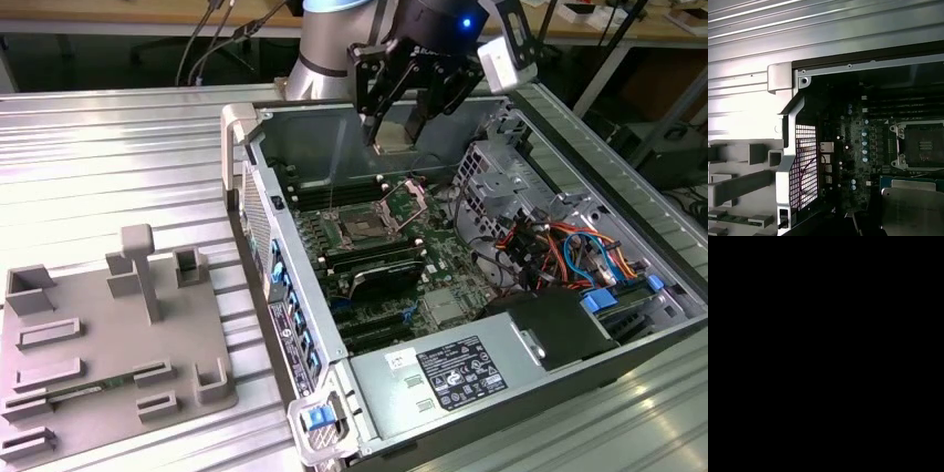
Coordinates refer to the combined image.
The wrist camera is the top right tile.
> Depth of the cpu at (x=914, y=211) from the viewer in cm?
about 12.5 centimetres
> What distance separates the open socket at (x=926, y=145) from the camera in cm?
about 30.9 centimetres
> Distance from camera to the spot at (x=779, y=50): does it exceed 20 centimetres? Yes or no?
yes
